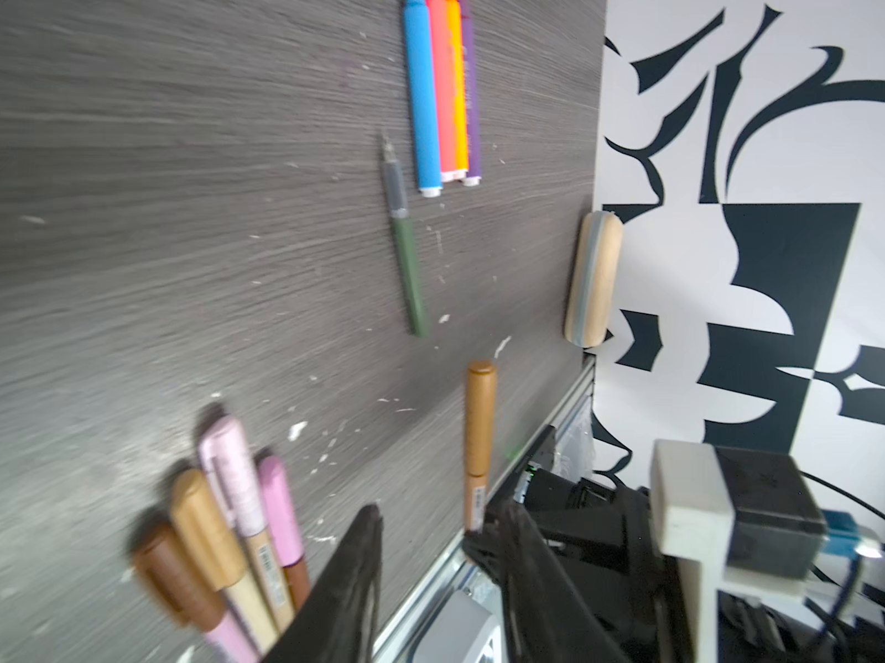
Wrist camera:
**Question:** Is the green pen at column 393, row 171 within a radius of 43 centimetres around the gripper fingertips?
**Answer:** yes

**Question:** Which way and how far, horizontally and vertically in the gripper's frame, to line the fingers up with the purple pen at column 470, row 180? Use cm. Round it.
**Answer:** 3 right, 5 up

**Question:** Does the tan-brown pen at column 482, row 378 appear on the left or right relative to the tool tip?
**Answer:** right

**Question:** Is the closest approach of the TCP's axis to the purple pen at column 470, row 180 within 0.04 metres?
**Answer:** no

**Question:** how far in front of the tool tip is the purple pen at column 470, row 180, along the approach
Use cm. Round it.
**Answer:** 23

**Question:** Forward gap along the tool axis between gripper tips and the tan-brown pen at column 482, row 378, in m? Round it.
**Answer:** 0.06

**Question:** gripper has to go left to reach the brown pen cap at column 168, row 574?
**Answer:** yes

